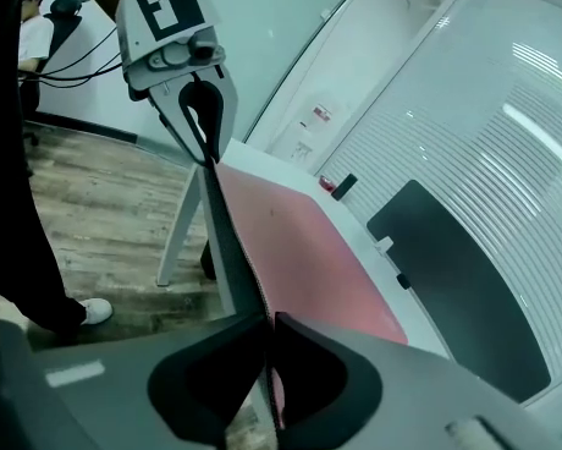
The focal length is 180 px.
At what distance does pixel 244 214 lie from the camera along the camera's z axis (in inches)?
11.17

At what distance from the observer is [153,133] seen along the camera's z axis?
1.385m

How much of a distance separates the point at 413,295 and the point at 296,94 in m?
1.994

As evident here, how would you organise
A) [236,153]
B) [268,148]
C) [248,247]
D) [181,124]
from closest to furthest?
[181,124] → [248,247] → [236,153] → [268,148]

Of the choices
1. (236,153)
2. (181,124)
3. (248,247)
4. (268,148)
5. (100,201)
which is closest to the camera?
(181,124)

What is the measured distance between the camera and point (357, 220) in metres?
0.693

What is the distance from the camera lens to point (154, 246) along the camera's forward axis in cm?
91.7

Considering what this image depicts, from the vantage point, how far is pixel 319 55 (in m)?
1.434

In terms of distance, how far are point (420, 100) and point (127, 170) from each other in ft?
5.984

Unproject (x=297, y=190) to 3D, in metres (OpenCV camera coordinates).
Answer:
(0.049, -0.102, 0.537)

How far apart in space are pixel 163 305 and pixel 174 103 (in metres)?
0.903

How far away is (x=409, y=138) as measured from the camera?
577 millimetres

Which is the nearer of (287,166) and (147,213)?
(287,166)

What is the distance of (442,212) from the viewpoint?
45.5 cm

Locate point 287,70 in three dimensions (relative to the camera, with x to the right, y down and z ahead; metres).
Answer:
(0.069, -1.270, 1.261)

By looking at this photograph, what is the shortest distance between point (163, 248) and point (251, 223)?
3.035 ft

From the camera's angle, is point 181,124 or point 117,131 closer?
point 181,124

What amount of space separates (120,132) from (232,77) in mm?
1128

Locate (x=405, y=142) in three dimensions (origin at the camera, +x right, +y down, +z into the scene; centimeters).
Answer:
(46.7, -30.7, 59.2)

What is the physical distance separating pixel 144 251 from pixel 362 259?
1033 millimetres

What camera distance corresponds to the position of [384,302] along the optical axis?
1.137 feet

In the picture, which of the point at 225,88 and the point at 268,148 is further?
the point at 268,148

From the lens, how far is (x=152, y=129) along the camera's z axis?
1.353m
